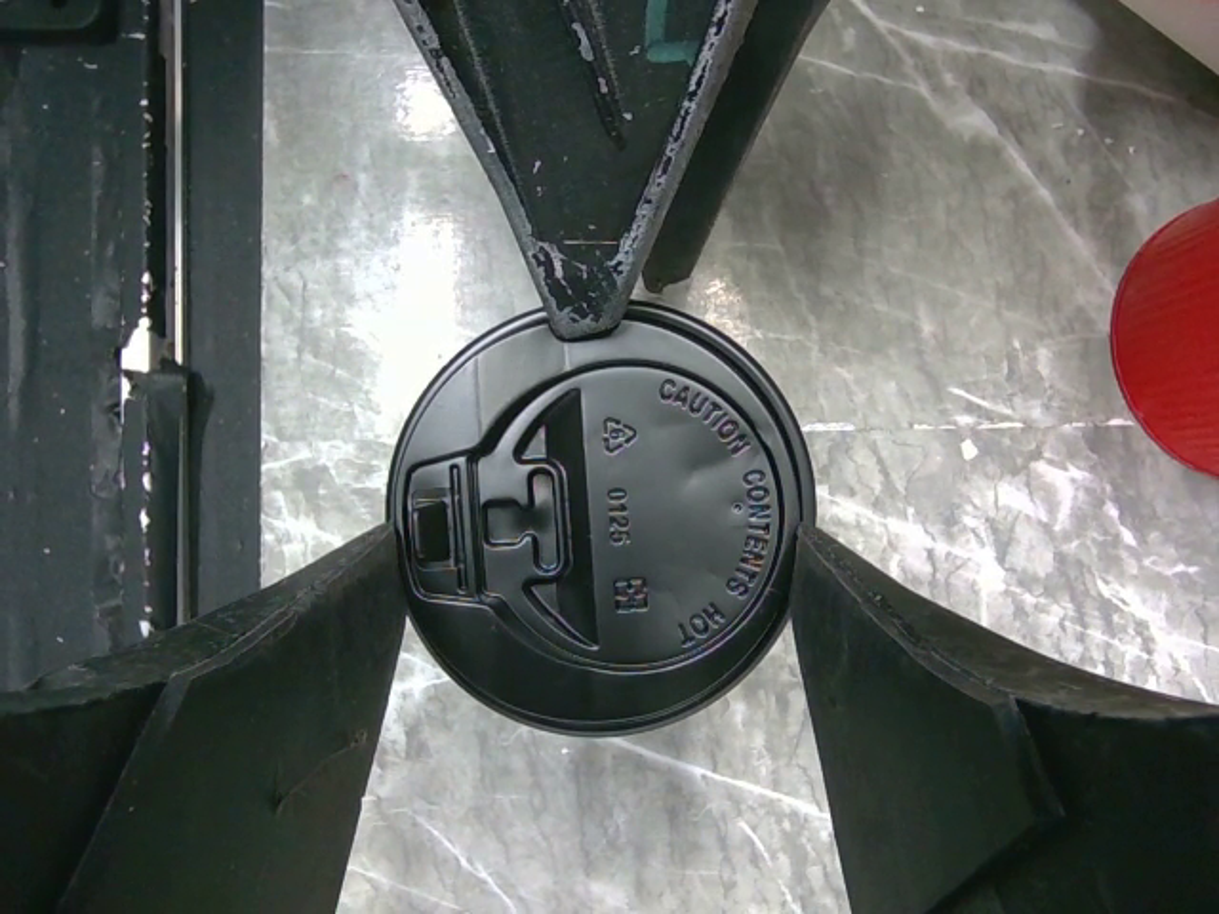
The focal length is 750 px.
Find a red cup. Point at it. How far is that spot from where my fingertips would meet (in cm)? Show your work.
Where the fingertips would meet: pixel (597, 545), depth ≈ 14.9 cm
Red cup: pixel (1166, 305), depth ≈ 24.6 cm
Forward = object depth - fingertip depth = 24.6 - 14.9 = 9.7 cm
Right of the fingertips ≈ 18.5 cm
Down from the fingertips ≈ -6.7 cm
Straight-line distance = √(forward² + right² + down²) = √(9.7² + 18.5² + (-6.7)²) = 21.9 cm
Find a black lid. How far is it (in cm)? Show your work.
Pixel: (599, 496)
Opposite edges: (588, 341), (619, 732)
Size in the image = √((619 - 588)² + (732 - 341)²) = 392 px
Actual size ≈ 7.5 cm
Distance = focal length · actual size / size in the image = 750 · 7.5 / 392 = 14.3 cm
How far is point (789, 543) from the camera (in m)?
0.14
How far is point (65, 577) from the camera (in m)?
0.26
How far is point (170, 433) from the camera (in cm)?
26.8
